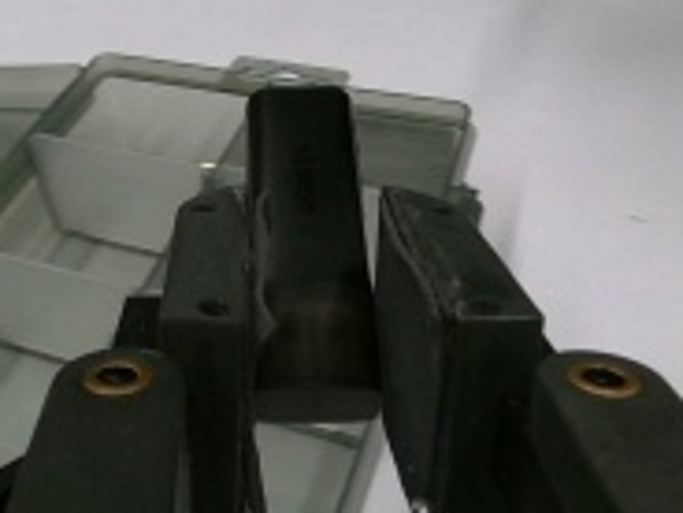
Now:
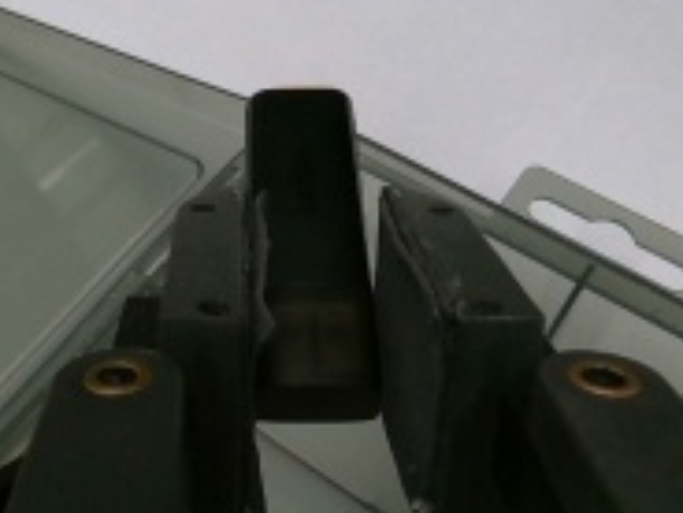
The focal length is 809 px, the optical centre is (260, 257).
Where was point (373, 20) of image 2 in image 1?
[151, 45]
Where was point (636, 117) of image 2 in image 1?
[324, 61]
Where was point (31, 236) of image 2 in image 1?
out of view
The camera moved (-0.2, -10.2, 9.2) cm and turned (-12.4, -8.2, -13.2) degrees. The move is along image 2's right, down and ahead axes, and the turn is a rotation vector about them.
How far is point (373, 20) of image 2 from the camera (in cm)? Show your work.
In image 1: (151, 45)
Lens distortion: small
Without the rotation = (151, 45) rotated by (12.4, 8.2, 13.2) degrees = (339, -162)
Shift in y = -162 - 20 = -182 px
Pixels from centre = -162 - 257 = -419 px
Depth = (focal length × move down - pixels from centre × move ahead) / shift = (809 × (-10.2) - (-419) × 9.2) / (-182) = (-8251.8 - (-3854.8)) / (-182) = -4397 / (-182) = 24.2 cm
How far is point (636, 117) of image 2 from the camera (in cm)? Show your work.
In image 1: (324, 61)
Lens distortion: small
Without the rotation = (324, 61) rotated by (12.4, 8.2, 13.2) degrees = (522, -108)
Shift in y = -108 - 117 = -225 px
Pixels from centre = -108 - 257 = -365 px
Depth = (focal length × move down - pixels from centre × move ahead) / shift = (809 × (-10.2) - (-365) × 9.2) / (-225) = (-8251.8 - (-3358)) / (-225) = -4893.8 / (-225) = 21.8 cm
